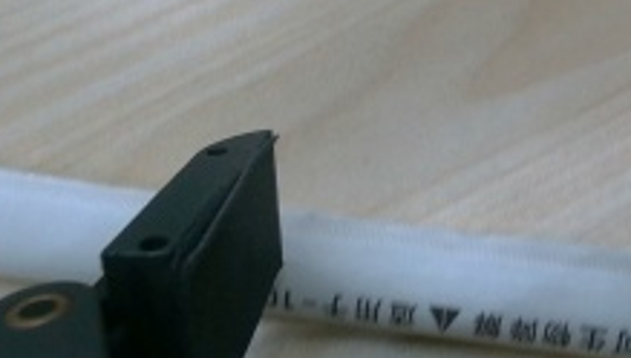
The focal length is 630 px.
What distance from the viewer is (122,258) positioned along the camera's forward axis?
0.070m

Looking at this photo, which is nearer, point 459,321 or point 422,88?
point 459,321

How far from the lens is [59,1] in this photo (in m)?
0.163

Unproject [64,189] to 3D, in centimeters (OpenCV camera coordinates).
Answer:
(-4.5, 0.1, 12.7)

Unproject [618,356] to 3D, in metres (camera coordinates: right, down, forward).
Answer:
(0.052, 0.031, 0.103)

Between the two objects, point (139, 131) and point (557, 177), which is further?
point (139, 131)

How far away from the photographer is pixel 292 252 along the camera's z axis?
103 mm

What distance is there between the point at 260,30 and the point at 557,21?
70 millimetres

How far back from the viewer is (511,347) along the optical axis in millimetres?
111

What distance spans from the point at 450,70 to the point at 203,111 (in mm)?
55

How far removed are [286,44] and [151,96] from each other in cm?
3.2

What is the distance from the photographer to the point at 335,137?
135 millimetres

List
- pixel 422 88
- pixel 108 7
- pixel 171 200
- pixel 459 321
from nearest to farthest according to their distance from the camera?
pixel 171 200, pixel 459 321, pixel 422 88, pixel 108 7

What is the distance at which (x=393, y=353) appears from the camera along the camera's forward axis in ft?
0.374

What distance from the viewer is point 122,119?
0.145 meters

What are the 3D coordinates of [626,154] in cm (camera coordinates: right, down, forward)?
(6.5, -0.5, 12.2)

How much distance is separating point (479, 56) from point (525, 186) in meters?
0.033

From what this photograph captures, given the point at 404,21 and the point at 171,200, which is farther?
the point at 404,21

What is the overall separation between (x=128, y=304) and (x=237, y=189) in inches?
0.75

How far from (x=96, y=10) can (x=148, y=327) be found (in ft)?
0.362

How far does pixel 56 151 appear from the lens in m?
0.144

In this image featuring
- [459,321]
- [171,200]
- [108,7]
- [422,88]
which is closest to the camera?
[171,200]

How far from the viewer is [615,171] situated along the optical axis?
0.121m
